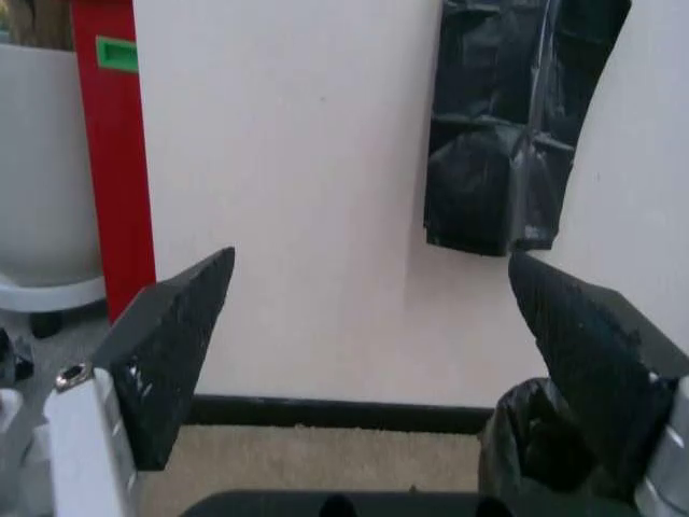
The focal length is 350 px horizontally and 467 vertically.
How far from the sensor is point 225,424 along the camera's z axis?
71.5cm

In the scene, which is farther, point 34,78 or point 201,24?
point 34,78

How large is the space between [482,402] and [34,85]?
102.7cm

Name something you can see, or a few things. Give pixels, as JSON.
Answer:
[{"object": "bag", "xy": [528, 442]}]

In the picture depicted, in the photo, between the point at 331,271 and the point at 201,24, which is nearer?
the point at 201,24

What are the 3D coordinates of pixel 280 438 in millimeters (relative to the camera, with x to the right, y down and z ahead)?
(-129, 275, 709)

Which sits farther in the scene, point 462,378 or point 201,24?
point 462,378

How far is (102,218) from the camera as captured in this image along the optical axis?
716 millimetres

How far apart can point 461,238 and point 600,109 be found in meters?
0.31

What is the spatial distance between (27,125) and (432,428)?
95.3 cm

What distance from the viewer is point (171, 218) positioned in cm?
59.5

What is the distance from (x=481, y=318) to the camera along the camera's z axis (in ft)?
2.29

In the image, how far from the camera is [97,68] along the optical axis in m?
0.65

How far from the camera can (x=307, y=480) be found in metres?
0.65

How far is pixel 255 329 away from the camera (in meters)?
0.67

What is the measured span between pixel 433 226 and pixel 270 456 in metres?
0.45

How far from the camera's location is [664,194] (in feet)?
2.09

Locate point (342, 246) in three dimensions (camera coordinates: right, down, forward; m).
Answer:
(-0.001, -0.018, 0.632)
